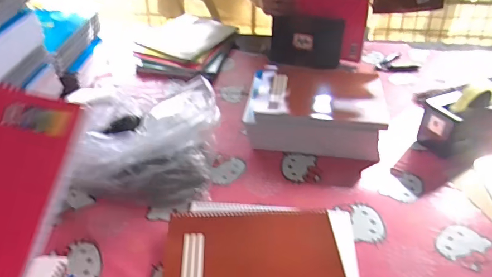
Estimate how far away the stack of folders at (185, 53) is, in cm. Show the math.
Edge pixels: (133, 35), (231, 50)
Physical span ≈ 28.5 cm
Span in the image = √((231 − 133)² + (50 − 35)²) = 99 px
Focal length ≈ 400 px
Distance = focal length × physical span ÷ span in the image = 400 × 28.5 ÷ 99 = 115.2 cm
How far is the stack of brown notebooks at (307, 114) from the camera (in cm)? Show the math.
Edge pixels: (246, 103), (389, 119)
Physical span ≈ 30.3 cm
Span in the image = √((389 − 246)² + (119 − 103)²) = 144 px
Distance = focal length × physical span ÷ span in the image = 400 × 30.3 ÷ 144 = 84.2 cm
